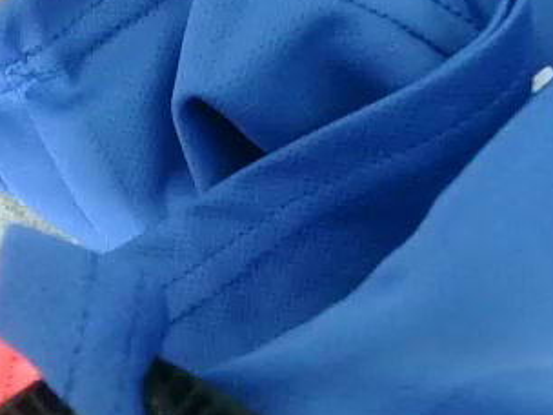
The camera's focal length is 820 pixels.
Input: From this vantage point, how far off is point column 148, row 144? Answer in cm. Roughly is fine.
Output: 17 cm
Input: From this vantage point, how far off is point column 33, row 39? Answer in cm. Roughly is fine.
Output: 16 cm
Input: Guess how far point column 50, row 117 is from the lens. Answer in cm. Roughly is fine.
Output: 17 cm
